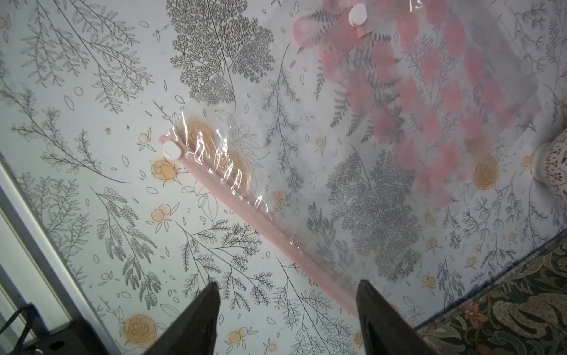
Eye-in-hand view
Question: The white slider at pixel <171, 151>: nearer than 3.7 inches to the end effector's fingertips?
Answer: No.

